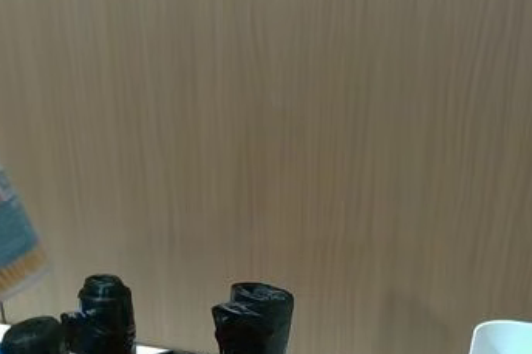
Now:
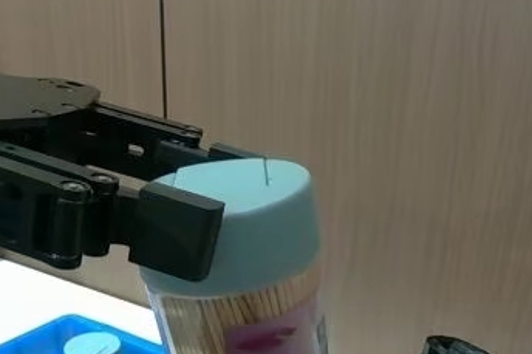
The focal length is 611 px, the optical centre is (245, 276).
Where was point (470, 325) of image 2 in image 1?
[284, 283]
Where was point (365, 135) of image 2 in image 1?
[167, 119]
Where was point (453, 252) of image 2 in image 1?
[260, 219]
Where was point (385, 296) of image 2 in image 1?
[207, 268]
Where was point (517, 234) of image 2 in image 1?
[310, 194]
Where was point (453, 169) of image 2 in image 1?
[249, 142]
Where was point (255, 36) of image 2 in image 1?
[51, 32]
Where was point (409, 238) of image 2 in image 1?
[220, 211]
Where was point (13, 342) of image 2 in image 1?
out of view
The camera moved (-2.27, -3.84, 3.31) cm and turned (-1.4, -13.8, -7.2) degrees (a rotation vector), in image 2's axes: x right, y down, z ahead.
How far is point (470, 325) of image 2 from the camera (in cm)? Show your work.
Match in image 1: (284, 283)
Lens distortion: small
With the camera's turn undone = (284, 283) rotated by (1.4, 13.8, 7.2) degrees = (436, 283)
Parallax in y = 283 - 325 = -42 px
Pixels from centre = 283 - 276 = 7 px
Depth = (focal length * move down - pixels from centre * move ahead) / parallax = (611 * (-3.84) - 7 * 3.31) / (-42) = (-2346.24 - 23.17) / (-42) = -2369.41 / (-42) = 56.4 cm
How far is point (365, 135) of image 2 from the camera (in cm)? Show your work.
Match in image 1: (167, 119)
Lens distortion: small
With the camera's turn undone = (167, 119) rotated by (1.4, 13.8, 7.2) degrees = (336, 103)
Parallax in y = 103 - 135 = -32 px
Pixels from centre = 103 - 276 = -173 px
Depth = (focal length * move down - pixels from centre * move ahead) / parallax = (611 * (-3.84) - (-173) * 3.31) / (-32) = (-2346.24 - (-572.63)) / (-32) = -1773.61 / (-32) = 55.4 cm
